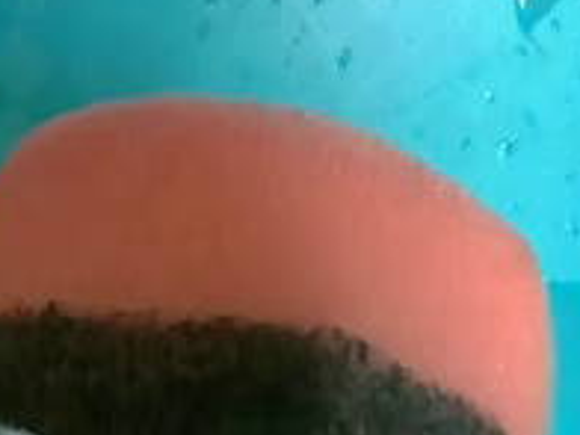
What's the camera's distance to the spot at (x=149, y=66)? Roughly is fine. Answer: 9 inches, roughly.
What's the camera's distance to the spot at (x=63, y=10)? Roughly is fine. Answer: 8 inches, roughly.
What's the camera's distance to the spot at (x=155, y=25)? Roughly is fine. Answer: 8 inches, roughly.
What's the camera's distance to the spot at (x=519, y=181)? Roughly is fine. Answer: 9 inches, roughly.
What's the camera's distance to the spot at (x=498, y=149)? Roughly is fine. Answer: 9 inches, roughly.
